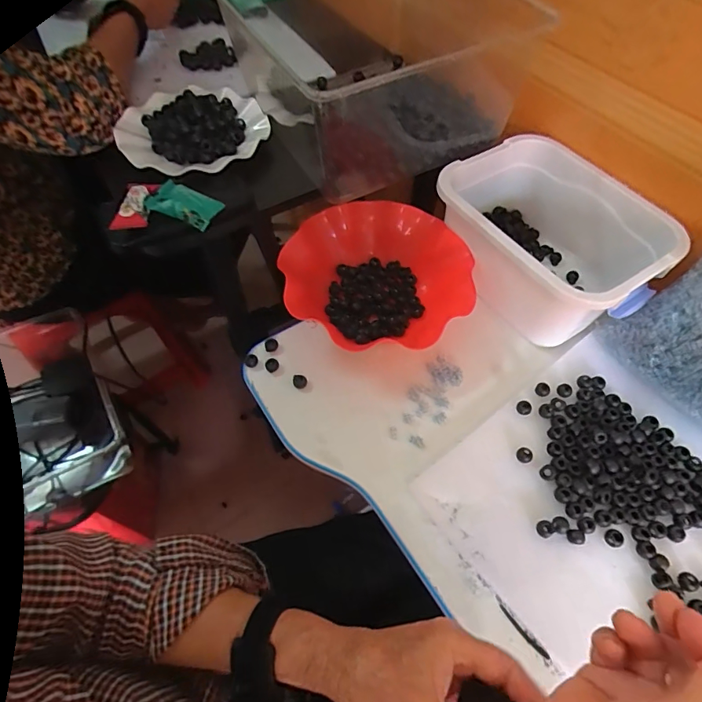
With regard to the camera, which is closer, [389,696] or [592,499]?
[389,696]

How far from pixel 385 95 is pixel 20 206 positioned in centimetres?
58.5

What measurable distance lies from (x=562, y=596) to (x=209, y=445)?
0.960 meters

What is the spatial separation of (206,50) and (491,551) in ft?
2.750

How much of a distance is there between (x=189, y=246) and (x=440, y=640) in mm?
445

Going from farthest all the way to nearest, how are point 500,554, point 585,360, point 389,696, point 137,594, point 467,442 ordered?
point 585,360
point 467,442
point 500,554
point 137,594
point 389,696

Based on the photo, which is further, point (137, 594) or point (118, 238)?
point (118, 238)

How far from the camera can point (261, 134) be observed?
573 millimetres

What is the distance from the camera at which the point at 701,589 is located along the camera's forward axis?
392 mm

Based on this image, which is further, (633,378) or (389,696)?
(633,378)

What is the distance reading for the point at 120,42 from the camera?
64.6cm

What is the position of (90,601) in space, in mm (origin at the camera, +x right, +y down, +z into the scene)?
(-186, 179, 314)

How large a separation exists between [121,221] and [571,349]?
531mm

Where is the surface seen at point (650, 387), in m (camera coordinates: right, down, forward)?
(0.335, 0.041, 0.492)

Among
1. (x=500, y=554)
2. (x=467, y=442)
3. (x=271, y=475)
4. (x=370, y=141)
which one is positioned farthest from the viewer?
(x=271, y=475)

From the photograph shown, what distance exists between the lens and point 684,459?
1.480 feet

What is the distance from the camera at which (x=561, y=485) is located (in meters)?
0.435

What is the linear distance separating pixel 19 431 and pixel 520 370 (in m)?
0.829

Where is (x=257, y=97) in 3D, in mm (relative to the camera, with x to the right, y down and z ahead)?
(-135, -363, 631)

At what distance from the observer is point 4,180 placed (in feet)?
2.237

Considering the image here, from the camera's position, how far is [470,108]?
57.6 centimetres

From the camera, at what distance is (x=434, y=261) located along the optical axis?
0.577 metres

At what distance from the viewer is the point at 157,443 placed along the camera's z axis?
1133 mm
